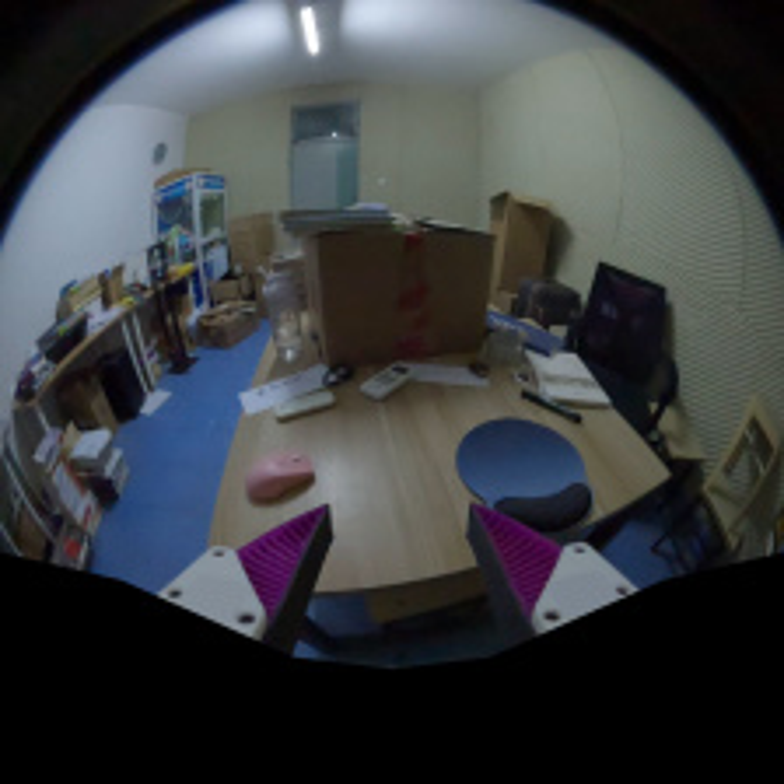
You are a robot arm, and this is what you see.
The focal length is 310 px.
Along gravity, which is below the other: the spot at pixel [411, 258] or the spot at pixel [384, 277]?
the spot at pixel [384, 277]

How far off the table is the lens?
35.5 cm

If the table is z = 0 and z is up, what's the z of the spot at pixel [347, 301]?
16.1 cm

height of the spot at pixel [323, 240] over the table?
29.7 cm

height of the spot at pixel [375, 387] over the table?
1.6 cm

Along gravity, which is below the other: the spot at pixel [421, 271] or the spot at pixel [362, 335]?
the spot at pixel [362, 335]

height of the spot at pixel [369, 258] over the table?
25.1 cm

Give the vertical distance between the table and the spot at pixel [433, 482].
0.0 cm

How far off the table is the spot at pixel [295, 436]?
0.0 cm

